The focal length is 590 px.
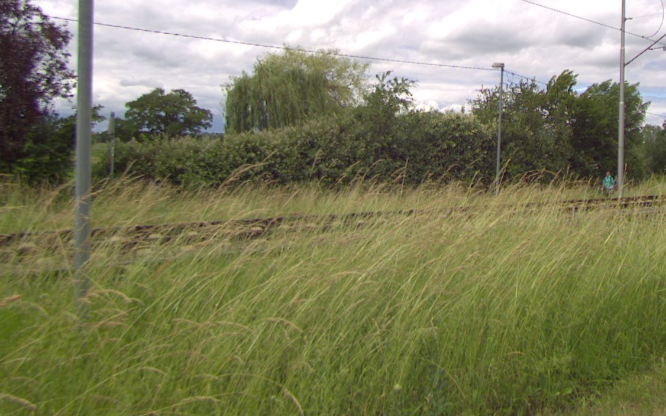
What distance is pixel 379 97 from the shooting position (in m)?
25.0

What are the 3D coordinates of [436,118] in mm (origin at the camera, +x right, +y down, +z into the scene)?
(5021, -4138, 27657)

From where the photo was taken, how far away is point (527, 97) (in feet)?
102

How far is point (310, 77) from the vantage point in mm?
52271

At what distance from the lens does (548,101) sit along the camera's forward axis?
34.6 metres

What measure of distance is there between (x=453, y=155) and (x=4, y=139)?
17.9 meters

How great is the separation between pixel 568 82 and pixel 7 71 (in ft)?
93.2

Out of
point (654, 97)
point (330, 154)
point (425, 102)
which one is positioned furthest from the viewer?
point (654, 97)

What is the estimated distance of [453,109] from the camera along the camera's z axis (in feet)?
92.7

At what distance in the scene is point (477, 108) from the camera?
30133 millimetres

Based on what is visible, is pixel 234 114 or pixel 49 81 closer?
pixel 49 81

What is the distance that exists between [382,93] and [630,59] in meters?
10.8

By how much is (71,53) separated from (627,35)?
21.3 meters

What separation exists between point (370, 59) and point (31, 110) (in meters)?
44.3

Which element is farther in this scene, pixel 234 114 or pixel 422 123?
pixel 234 114

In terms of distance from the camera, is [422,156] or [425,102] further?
[425,102]

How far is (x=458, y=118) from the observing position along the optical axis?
27688mm

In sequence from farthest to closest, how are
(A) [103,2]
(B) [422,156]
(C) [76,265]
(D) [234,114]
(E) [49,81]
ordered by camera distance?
(D) [234,114]
(B) [422,156]
(E) [49,81]
(C) [76,265]
(A) [103,2]

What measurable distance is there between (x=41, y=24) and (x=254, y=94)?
114 ft

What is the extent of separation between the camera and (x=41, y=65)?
60.0 feet

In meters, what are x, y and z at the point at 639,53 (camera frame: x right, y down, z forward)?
(12.92, -6.23, 23.11)

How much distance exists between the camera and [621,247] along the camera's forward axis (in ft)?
19.0

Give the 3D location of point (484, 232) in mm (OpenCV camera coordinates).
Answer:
(1455, 226, 5547)
